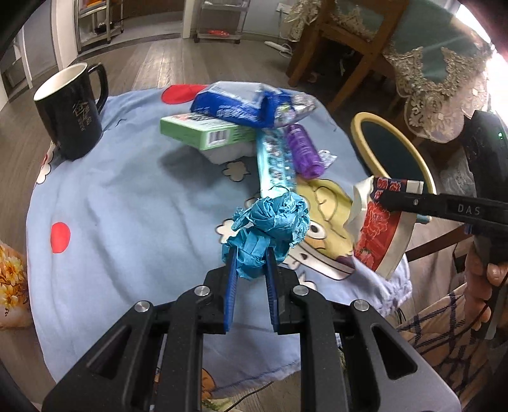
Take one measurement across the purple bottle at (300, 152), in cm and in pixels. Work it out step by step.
Physical size ≈ 3.0 cm
Edges: (292, 156), (314, 146)
Size in the image = √((314 - 292)² + (156 - 146)²) = 24 px
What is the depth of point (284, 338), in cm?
14.7
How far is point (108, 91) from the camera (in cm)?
19.6
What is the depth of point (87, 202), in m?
0.160
